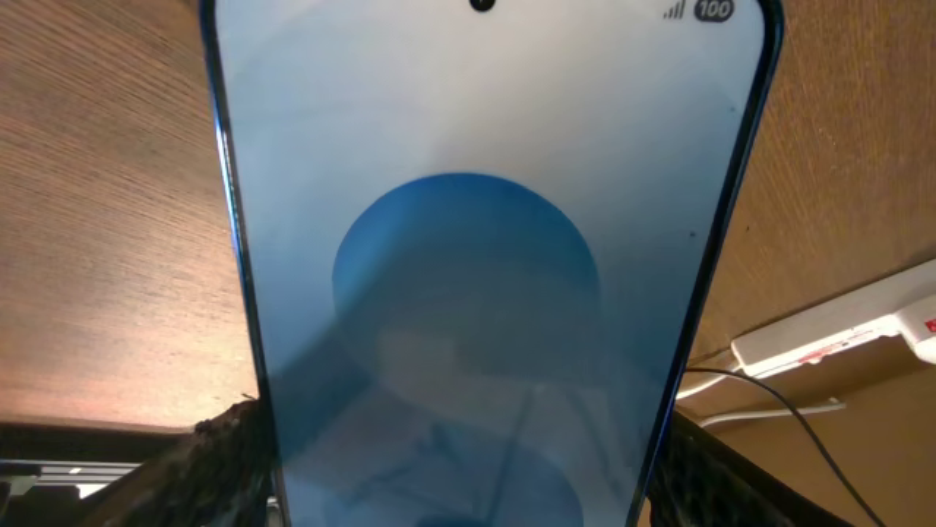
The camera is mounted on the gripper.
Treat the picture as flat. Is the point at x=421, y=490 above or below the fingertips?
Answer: below
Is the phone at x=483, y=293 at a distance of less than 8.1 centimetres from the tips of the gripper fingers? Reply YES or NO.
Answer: YES
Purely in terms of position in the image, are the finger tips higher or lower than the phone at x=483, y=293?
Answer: lower
